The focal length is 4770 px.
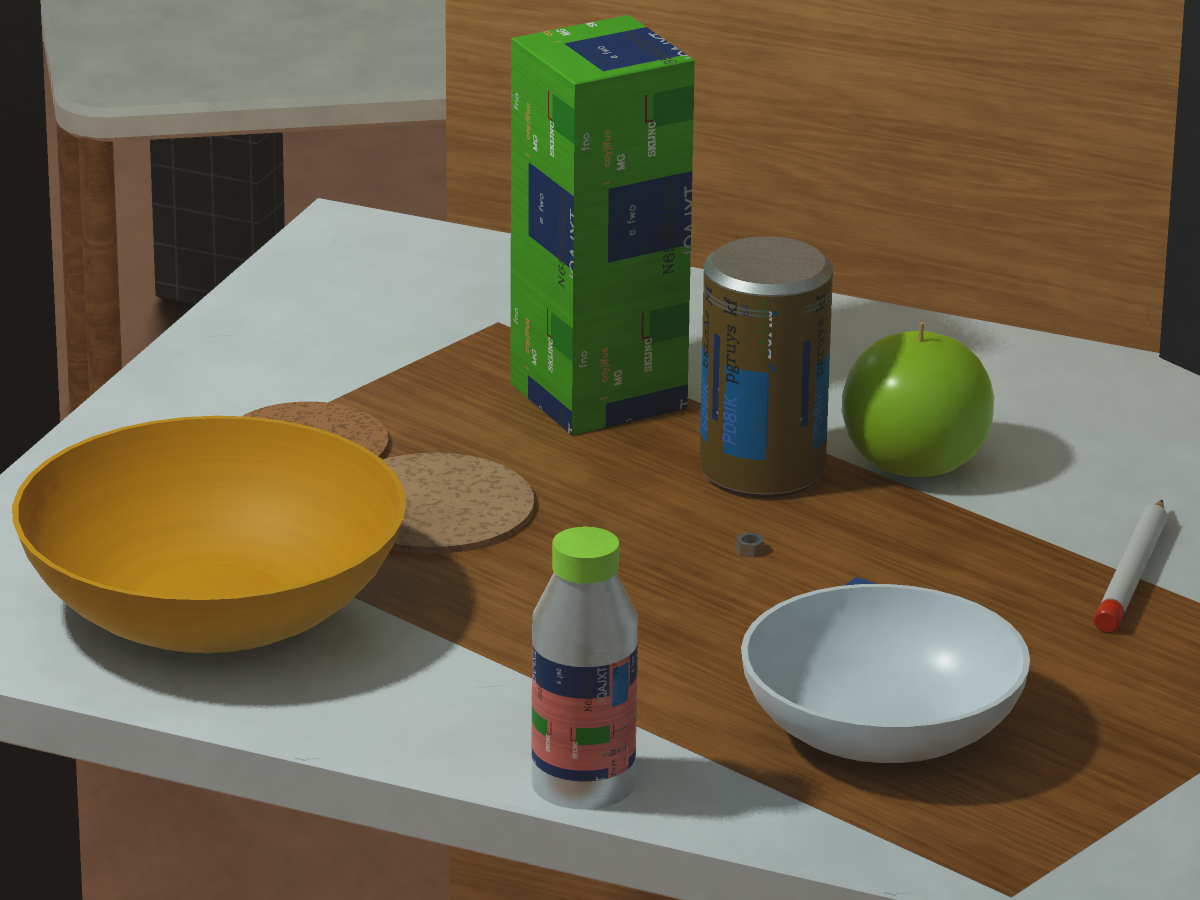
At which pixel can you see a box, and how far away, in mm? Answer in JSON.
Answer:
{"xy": [601, 222], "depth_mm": 2479}

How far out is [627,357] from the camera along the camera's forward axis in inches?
99.37

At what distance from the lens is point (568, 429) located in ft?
8.298

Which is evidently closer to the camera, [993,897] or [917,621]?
[993,897]

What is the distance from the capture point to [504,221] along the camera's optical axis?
300.5 centimetres

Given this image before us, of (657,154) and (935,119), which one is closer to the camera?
(657,154)

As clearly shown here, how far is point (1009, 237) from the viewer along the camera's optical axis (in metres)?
2.870

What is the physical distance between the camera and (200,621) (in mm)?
2257

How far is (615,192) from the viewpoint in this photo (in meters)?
2.476

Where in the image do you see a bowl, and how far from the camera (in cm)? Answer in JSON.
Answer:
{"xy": [884, 670], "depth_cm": 229.6}

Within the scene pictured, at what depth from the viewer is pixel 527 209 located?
8.254 feet

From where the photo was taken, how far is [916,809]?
2.197 metres

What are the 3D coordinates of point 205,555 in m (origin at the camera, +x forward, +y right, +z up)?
(2.396, -0.198, -0.053)

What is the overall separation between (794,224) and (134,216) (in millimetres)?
1923

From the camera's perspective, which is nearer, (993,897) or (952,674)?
(993,897)

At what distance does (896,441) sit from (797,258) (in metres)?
0.108

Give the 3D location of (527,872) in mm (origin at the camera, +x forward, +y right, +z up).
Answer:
(3218, -49, -285)

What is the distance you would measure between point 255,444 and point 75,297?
1939 millimetres

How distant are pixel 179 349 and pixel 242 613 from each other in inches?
15.31
